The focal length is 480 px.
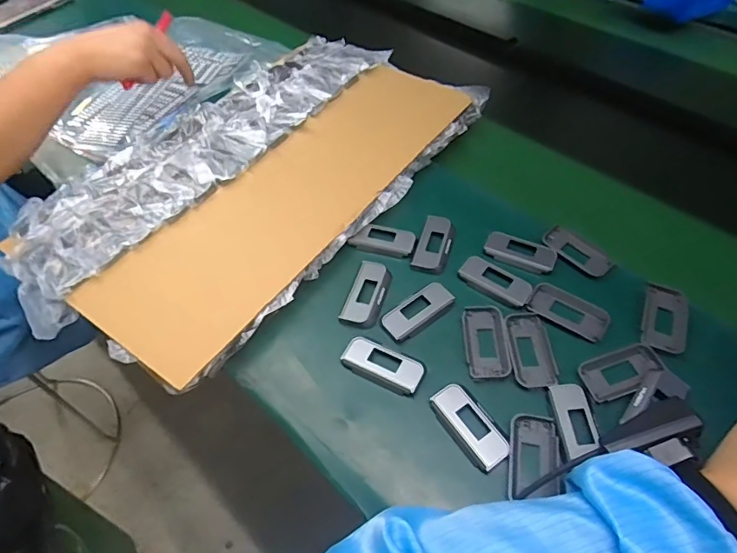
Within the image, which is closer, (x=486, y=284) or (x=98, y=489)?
(x=486, y=284)

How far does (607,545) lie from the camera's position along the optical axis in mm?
279

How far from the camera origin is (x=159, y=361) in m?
0.438

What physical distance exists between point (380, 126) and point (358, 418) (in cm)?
37.3

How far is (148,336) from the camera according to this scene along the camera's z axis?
456 millimetres

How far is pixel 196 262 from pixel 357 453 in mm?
257

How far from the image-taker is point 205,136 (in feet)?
2.016

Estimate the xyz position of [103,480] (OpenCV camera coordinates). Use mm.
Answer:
(-587, 454, 1116)

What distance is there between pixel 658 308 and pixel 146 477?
1100mm

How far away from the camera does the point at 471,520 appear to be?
1.026 feet

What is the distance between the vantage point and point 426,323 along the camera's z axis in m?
0.471

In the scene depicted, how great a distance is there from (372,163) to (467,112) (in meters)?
0.167

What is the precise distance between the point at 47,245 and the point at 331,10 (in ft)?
2.586

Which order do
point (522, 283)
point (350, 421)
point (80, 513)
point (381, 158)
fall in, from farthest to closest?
point (80, 513)
point (381, 158)
point (522, 283)
point (350, 421)

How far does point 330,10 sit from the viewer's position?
40.77 inches

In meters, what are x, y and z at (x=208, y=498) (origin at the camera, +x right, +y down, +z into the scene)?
(-0.348, 0.485, 1.081)

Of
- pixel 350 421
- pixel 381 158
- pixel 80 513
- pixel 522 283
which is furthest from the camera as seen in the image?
pixel 80 513

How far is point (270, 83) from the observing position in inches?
26.91

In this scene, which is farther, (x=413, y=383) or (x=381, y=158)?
(x=381, y=158)

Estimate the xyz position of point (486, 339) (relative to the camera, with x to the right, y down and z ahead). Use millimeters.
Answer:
(113, 60, 456)

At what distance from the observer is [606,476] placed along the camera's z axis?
0.304m

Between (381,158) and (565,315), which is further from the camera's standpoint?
(381,158)

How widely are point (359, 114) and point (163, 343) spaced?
1.222ft
